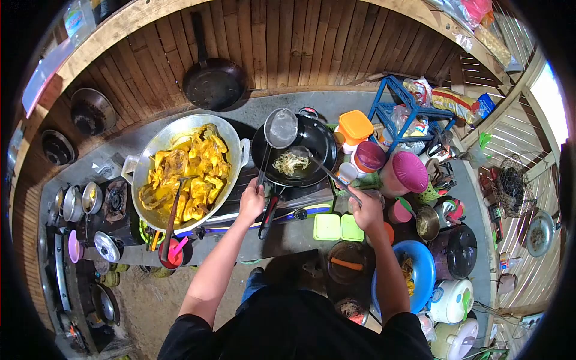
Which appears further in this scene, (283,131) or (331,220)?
(331,220)

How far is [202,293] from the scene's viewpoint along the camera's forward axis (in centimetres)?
29.8

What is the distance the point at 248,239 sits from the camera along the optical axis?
0.786m

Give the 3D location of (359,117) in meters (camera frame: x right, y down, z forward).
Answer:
(0.335, -0.327, 0.812)

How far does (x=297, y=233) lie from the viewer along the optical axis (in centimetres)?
78.6

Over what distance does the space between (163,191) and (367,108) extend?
1.049m

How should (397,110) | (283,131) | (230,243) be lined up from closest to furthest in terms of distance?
1. (230,243)
2. (283,131)
3. (397,110)

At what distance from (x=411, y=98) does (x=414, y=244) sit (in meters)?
0.638

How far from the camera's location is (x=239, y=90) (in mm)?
612

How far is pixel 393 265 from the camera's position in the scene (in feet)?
1.163

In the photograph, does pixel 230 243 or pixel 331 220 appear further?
pixel 331 220

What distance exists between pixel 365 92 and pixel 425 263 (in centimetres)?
88.8

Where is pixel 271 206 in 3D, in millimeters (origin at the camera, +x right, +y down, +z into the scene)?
(-59, 68, 567)

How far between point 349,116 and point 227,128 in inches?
22.10

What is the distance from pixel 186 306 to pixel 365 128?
935mm

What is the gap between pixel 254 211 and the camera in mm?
448

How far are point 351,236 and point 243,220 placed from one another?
48.8 centimetres

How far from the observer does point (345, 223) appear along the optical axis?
0.741m

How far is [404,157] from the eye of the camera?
736 mm

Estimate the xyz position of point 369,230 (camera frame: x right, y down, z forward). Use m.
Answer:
(0.190, 0.110, 0.408)

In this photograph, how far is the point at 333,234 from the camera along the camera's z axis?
27.98 inches

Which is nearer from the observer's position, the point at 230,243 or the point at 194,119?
the point at 230,243

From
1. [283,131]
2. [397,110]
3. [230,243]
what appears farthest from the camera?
[397,110]
